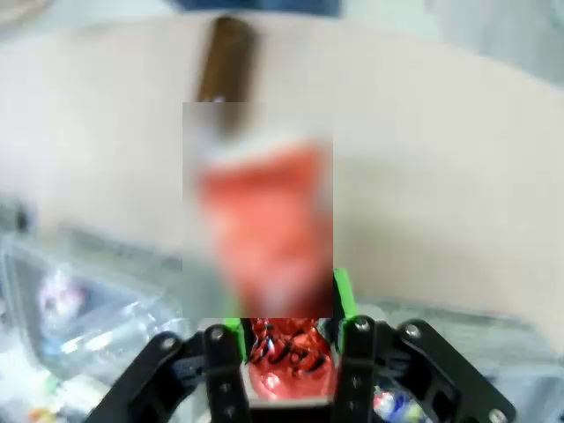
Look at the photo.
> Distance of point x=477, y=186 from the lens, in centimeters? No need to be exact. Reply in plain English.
From the lens, point x=477, y=186 is about 27 cm away.
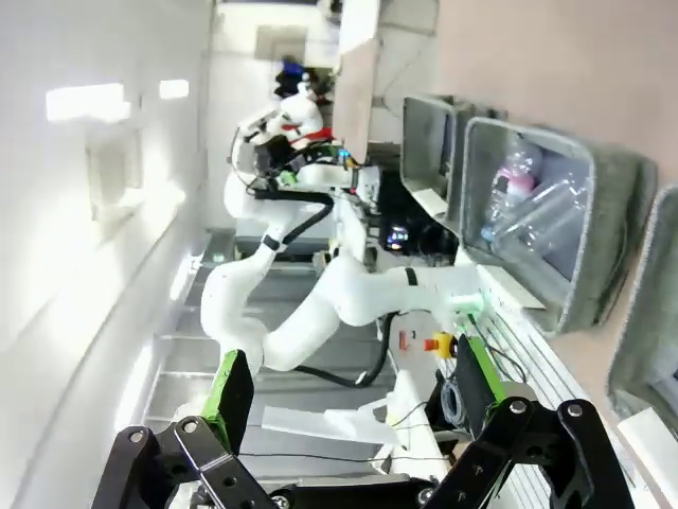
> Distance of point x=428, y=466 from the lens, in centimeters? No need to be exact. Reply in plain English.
From the lens, point x=428, y=466 is about 94 cm away.
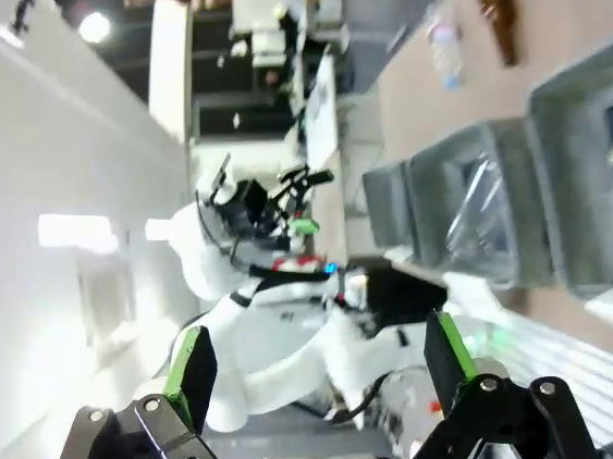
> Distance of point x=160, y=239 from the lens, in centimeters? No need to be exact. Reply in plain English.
From the lens, point x=160, y=239 is about 383 cm away.
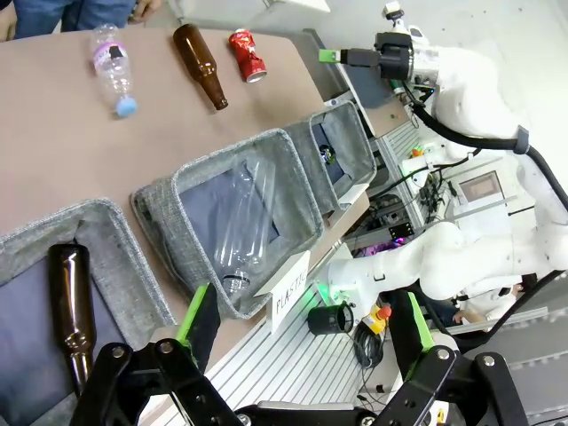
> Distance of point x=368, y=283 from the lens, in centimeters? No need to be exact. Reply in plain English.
From the lens, point x=368, y=283 is about 80 cm away.
